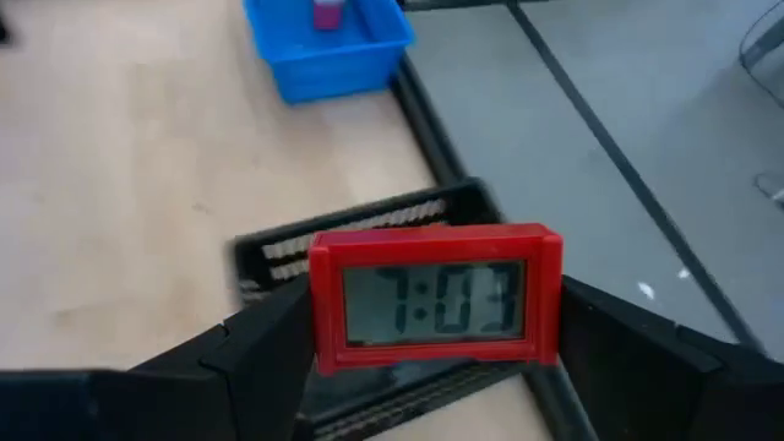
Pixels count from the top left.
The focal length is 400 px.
how wide would u say the red digital clock is
Answer in a sentence.
The real width of the red digital clock is roughly 3.1 centimetres.
What's the camera depth reading for the black basket near <360, 402>? Answer in a sentence.
Looking through the camera, the black basket near <360, 402> is about 20.3 centimetres away.
From the camera, how far is the red digital clock? Answer in a sentence.
From the lens, the red digital clock is about 9.3 centimetres away.
Measure the red digital clock for me, longest side. Answer in a sentence.
The maximum extent of the red digital clock is roughly 5.7 centimetres.
